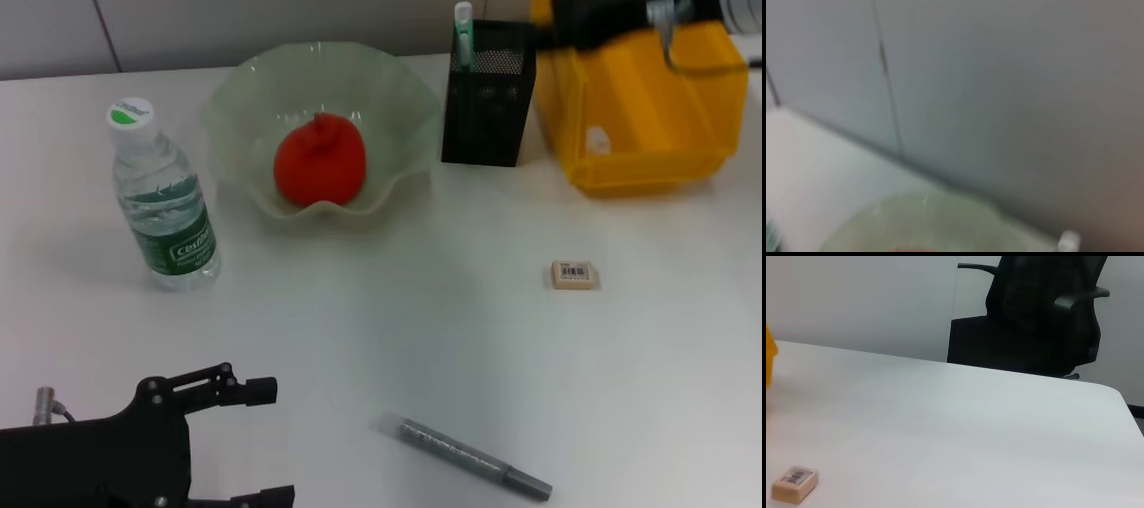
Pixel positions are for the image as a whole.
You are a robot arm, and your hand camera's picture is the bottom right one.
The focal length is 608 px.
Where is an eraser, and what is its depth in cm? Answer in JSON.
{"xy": [794, 484], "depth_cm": 43.8}
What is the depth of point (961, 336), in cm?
221.7
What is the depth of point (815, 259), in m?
0.849
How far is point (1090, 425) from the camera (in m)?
0.649
